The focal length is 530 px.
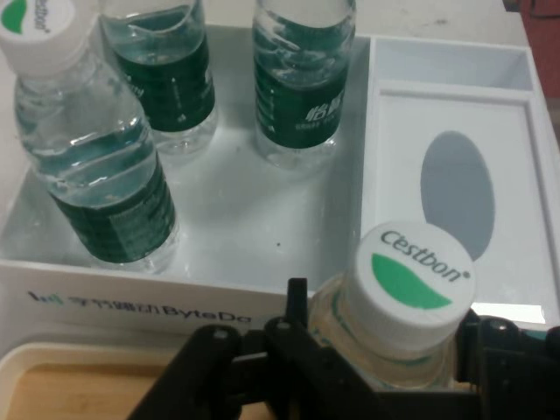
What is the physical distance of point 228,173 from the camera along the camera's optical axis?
399 mm

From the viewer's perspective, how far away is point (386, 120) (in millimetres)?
328

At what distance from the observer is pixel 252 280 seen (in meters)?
0.353

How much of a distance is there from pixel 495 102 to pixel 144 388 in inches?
10.95

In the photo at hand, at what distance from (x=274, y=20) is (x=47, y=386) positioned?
248 millimetres

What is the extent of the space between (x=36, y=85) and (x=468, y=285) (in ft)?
0.592

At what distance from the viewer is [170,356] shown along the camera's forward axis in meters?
0.320

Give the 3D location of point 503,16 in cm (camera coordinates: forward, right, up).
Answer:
(50.1, 20.9, 18.2)

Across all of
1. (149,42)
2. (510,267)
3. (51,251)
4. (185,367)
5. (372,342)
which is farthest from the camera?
(51,251)

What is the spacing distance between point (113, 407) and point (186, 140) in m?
0.185

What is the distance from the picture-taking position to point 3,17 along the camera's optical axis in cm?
20.4

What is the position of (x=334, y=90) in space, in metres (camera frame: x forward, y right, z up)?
(0.333, 0.034, 0.075)

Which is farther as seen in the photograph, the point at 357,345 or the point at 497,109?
the point at 497,109

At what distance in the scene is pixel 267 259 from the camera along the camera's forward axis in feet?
1.187

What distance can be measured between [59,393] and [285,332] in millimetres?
239

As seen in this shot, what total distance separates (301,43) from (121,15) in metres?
0.104

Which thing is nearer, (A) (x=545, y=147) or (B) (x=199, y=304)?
(B) (x=199, y=304)

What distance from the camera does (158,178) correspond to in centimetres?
29.3

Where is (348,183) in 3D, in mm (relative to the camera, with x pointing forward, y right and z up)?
(395, 51, 19)

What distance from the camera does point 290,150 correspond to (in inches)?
14.87

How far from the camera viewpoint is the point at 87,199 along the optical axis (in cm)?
26.5

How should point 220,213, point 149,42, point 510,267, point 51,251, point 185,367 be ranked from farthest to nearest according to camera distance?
point 220,213
point 51,251
point 149,42
point 510,267
point 185,367

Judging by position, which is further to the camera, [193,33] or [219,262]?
[219,262]
